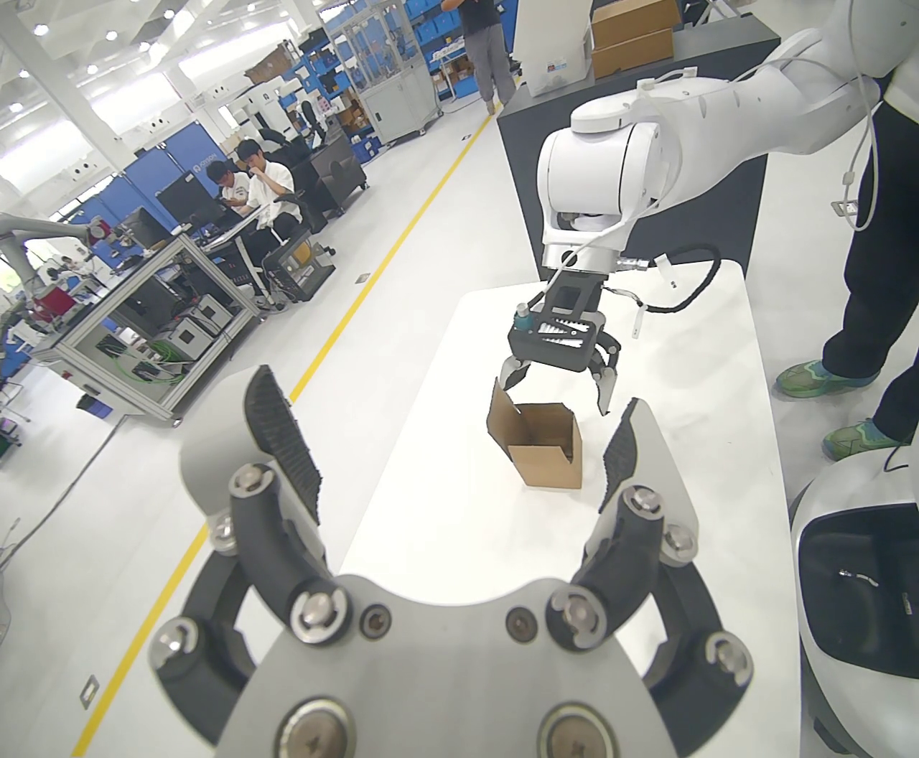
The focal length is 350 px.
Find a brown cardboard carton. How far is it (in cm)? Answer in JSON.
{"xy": [655, 46], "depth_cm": 83.0}
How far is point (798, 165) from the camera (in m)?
1.668
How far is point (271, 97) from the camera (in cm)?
380.1
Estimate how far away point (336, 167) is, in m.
4.160
